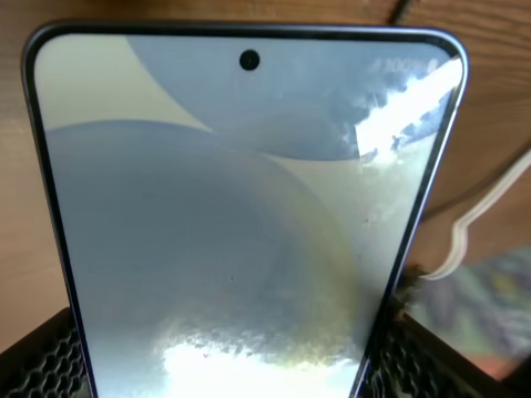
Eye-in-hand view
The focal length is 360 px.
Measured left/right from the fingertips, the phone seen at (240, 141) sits 0.006 meters right.
